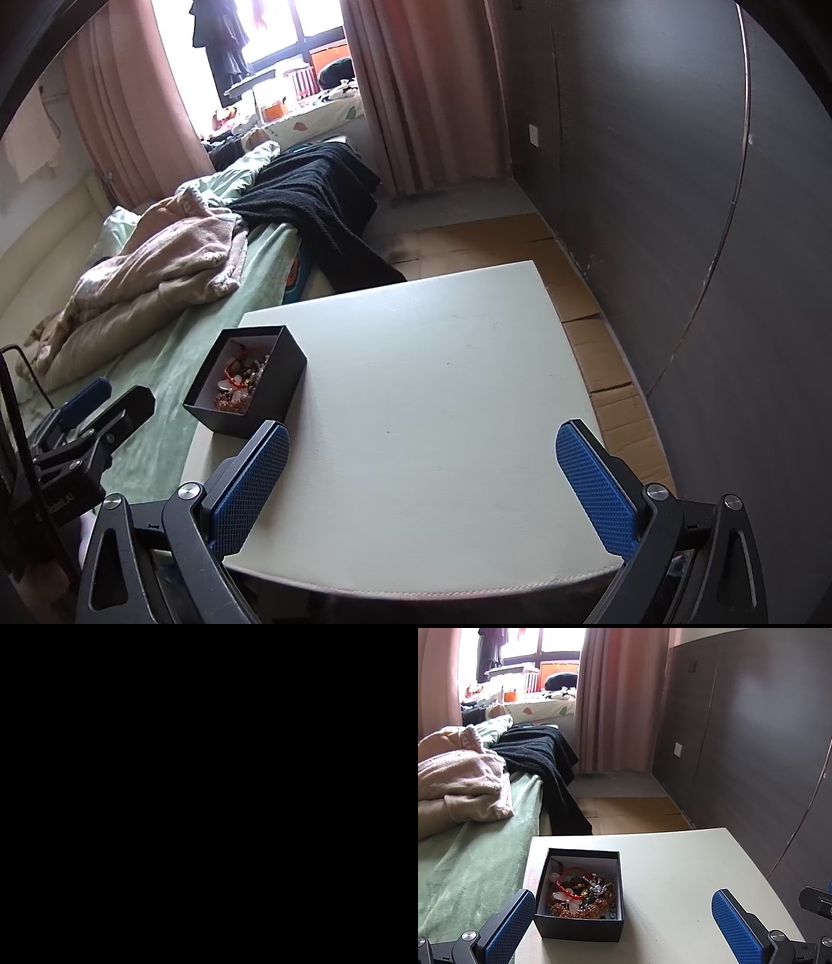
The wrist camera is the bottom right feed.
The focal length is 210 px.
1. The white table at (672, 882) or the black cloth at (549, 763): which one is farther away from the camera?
the black cloth
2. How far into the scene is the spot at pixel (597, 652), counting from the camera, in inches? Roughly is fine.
48 inches
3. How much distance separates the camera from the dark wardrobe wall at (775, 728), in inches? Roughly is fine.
24 inches
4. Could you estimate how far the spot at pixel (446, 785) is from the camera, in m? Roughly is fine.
0.36 metres
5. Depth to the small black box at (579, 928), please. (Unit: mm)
193 millimetres
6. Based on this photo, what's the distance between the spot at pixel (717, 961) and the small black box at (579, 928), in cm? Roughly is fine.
18 centimetres
